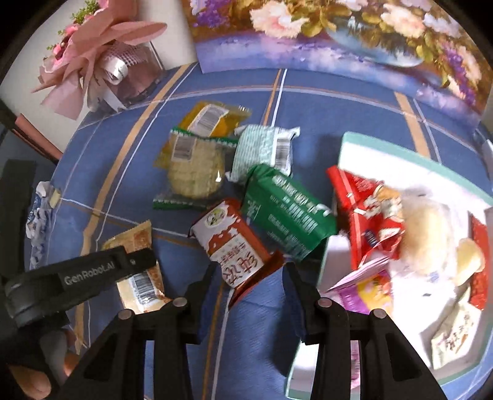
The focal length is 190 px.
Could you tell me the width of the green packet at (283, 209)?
Approximately 0.048 metres.
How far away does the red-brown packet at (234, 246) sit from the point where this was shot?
About 0.140 metres from the camera.
